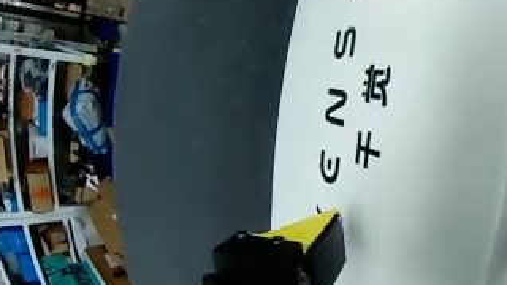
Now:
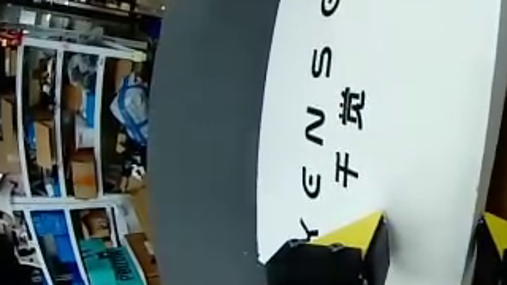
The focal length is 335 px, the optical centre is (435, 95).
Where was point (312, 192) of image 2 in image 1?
[330, 176]
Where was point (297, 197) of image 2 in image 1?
[313, 182]
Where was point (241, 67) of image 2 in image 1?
[221, 64]
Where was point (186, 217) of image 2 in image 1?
[158, 225]
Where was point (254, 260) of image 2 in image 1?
hidden
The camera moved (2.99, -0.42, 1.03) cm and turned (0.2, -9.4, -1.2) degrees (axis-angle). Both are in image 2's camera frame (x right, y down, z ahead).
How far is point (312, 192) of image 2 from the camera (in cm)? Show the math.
Same point in image 1: (330, 176)
Lens distortion: too large to triangulate
Depth by eye ≈ 13.2 cm
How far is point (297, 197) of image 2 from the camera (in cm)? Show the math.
Same point in image 1: (313, 182)
Lens distortion: too large to triangulate
Depth by eye ≈ 13.9 cm
